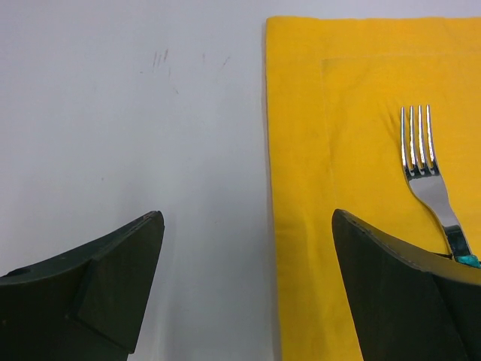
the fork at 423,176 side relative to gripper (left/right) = right
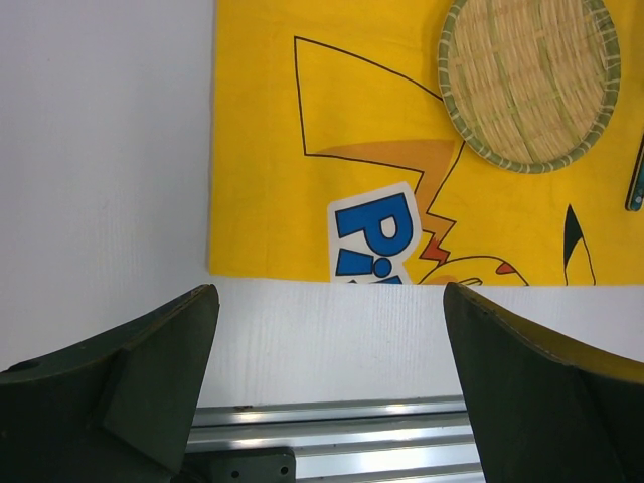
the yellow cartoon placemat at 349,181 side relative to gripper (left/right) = right
